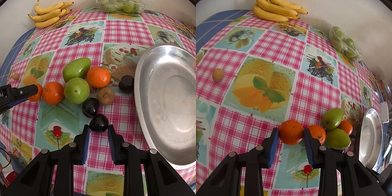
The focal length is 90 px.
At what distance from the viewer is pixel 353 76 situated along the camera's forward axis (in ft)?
0.97

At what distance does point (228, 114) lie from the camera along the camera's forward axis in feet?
0.41

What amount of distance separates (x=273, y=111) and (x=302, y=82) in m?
0.09

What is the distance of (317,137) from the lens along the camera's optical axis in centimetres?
13.2

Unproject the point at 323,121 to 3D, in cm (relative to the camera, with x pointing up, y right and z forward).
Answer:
(-4.3, 5.6, 16.6)

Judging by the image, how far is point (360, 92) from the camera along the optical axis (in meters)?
0.28

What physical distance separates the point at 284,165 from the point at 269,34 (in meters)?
0.32

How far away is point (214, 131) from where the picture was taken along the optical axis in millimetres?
106

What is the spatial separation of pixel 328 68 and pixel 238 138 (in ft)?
0.90

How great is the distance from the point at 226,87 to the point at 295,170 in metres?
0.20

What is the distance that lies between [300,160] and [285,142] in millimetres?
59

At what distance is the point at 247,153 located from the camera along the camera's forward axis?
5.9cm

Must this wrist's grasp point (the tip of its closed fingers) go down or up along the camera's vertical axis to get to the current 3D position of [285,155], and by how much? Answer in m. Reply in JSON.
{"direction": "down", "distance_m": 0.052}

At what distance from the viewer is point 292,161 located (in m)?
0.14

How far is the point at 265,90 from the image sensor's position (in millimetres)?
163

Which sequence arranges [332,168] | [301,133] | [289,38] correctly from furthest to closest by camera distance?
[289,38] > [301,133] > [332,168]

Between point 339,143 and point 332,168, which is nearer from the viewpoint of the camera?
point 332,168

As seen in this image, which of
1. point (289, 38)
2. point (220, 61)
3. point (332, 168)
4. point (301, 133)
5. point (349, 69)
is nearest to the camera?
point (332, 168)

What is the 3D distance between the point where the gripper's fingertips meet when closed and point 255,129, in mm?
57

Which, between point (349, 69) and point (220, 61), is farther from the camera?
point (349, 69)

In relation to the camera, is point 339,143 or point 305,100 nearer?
point 339,143

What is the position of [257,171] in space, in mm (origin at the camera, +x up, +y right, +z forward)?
(-47, -24, 43)

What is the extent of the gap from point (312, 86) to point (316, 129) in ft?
0.33

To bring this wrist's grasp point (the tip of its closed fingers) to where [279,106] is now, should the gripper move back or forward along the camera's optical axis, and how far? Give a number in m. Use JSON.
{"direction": "forward", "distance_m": 0.036}

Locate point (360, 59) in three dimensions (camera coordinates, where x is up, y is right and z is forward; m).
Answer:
(0.182, 0.301, 0.314)

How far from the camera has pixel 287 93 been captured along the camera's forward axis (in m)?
0.18

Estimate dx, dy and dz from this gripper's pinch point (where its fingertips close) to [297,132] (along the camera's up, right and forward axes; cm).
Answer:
(-0.1, 1.1, -0.8)
